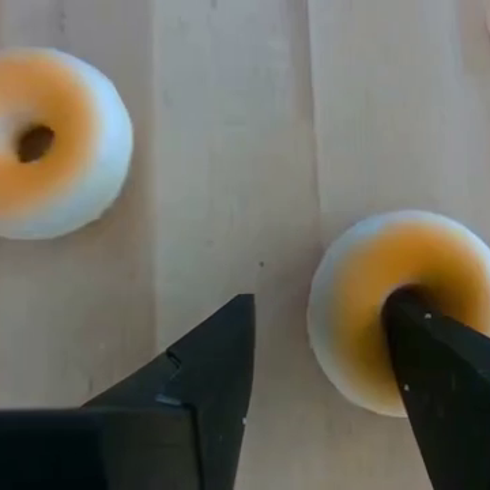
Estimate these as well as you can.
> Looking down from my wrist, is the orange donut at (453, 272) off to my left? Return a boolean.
False
